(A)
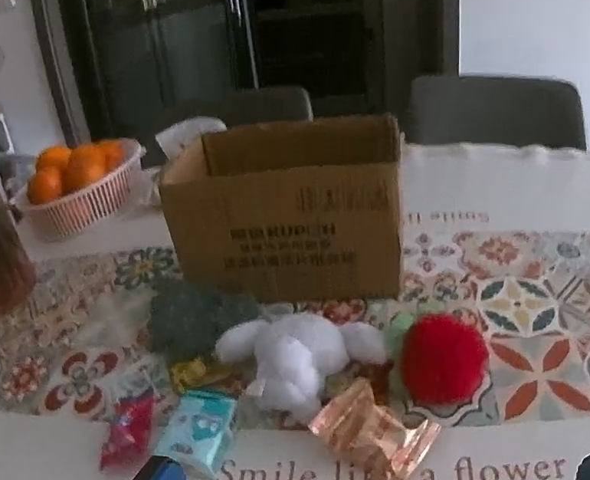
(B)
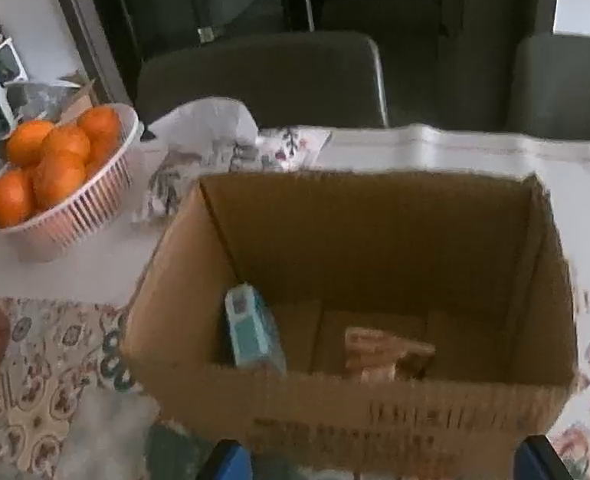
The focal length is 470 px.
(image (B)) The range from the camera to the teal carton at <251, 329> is 33.0 centimeters.
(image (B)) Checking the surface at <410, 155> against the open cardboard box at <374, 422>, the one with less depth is the open cardboard box at <374, 422>.
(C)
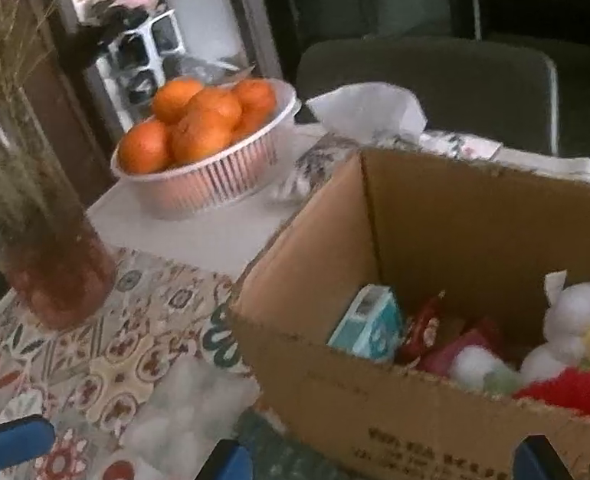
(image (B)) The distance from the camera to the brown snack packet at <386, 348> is 33.2 centimeters.
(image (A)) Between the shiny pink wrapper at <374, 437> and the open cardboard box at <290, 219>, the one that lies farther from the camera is the open cardboard box.
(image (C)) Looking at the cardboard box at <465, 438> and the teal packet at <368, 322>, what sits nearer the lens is the cardboard box.
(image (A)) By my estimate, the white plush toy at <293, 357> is 34.9 centimeters from the camera.
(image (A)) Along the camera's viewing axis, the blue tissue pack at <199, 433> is 34.4 centimeters out.
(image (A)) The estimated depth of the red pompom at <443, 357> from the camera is 33.9 centimeters.
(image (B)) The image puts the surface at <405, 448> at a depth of 24.1 centimeters.
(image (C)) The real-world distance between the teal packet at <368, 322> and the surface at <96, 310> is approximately 33.2 centimeters.
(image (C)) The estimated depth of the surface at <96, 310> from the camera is 48.6 centimeters.
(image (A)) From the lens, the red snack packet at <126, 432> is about 35.5 centimeters away.
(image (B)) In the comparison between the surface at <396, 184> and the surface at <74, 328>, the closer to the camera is the surface at <396, 184>.
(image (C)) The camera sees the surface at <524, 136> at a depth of 50.7 centimeters.
